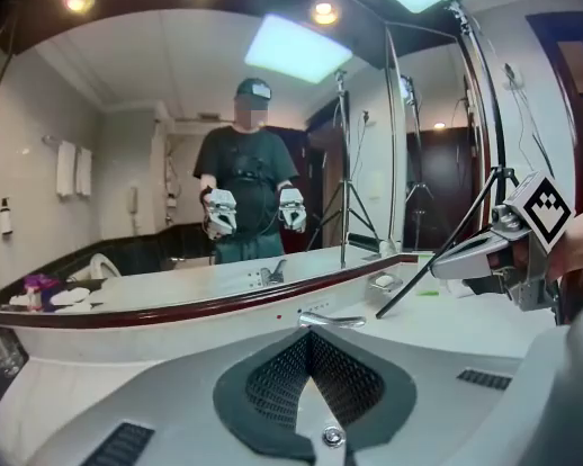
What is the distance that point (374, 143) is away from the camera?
36.18 inches

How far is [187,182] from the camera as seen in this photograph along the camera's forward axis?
1.87 m

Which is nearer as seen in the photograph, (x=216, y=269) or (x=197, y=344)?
(x=197, y=344)

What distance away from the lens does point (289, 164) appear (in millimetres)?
971

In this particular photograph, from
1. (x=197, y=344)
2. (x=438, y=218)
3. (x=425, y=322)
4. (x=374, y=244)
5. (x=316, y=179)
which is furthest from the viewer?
(x=316, y=179)

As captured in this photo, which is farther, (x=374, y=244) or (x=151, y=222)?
(x=151, y=222)

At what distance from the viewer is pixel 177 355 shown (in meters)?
0.28

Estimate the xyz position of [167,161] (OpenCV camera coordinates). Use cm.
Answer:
(-146.8, -84.1, 171.2)

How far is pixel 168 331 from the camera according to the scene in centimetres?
27.3

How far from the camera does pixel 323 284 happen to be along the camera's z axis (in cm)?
40.9

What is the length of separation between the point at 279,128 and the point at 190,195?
1283 millimetres

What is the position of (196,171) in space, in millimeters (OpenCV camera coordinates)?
(-481, -309, 787)

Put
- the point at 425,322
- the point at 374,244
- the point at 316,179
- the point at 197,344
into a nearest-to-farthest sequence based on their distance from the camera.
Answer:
the point at 197,344 < the point at 425,322 < the point at 374,244 < the point at 316,179

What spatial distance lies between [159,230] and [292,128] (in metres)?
1.74

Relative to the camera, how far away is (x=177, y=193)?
183.2cm

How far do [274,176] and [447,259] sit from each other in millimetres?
908

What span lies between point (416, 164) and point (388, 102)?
456 mm

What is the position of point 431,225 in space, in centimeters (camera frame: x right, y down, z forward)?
(68.4, -4.3, 67.5)

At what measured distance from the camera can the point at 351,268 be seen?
1.481ft

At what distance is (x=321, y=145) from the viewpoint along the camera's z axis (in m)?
1.69

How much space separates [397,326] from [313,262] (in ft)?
1.76

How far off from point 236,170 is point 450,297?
1.07m

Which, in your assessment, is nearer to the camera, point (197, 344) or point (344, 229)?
point (197, 344)
